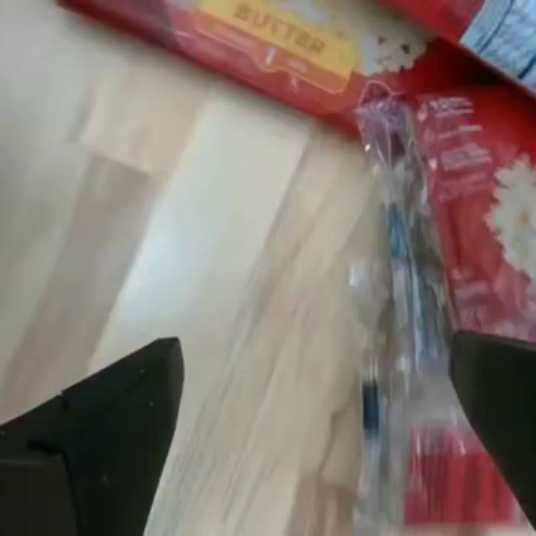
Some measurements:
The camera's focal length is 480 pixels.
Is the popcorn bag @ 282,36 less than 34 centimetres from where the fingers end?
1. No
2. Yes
2

